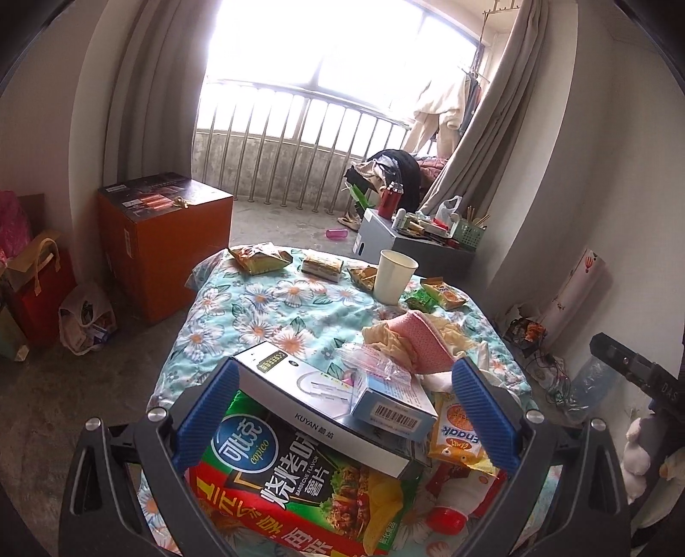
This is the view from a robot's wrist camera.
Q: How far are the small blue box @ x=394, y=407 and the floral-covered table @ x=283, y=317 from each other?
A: 9.1 inches
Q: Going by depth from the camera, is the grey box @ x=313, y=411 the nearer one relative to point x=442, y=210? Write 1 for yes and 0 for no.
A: 1
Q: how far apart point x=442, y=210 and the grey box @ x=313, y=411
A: 54.8 inches
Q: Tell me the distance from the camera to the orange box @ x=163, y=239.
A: 28.9 inches
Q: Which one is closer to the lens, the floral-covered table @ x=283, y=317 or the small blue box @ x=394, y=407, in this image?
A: the small blue box
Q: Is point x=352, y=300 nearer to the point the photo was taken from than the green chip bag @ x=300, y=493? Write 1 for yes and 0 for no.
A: 0
